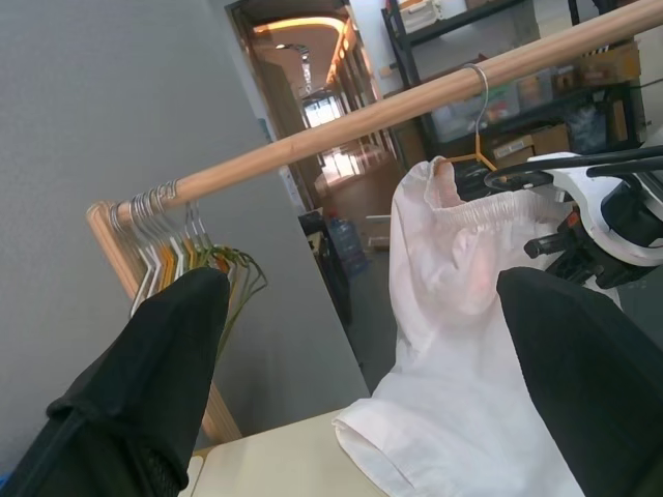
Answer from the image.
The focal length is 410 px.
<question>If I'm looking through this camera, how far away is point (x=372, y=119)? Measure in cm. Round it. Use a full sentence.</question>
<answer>Point (x=372, y=119) appears at a camera distance of 39 centimeters.</answer>
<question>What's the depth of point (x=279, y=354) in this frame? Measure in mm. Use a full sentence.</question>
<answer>The distance from the camera to point (x=279, y=354) is 829 millimeters.</answer>
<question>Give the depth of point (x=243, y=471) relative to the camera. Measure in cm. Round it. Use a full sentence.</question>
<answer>The estimated depth of point (x=243, y=471) from the camera is 46 centimeters.</answer>
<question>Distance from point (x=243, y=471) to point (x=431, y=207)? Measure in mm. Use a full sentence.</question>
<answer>From point (x=431, y=207) to point (x=243, y=471) it is 358 millimeters.</answer>
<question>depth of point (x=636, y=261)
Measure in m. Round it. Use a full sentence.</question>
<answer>Point (x=636, y=261) appears at a camera distance of 0.28 meters.</answer>
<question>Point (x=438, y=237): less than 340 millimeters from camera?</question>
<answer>no</answer>
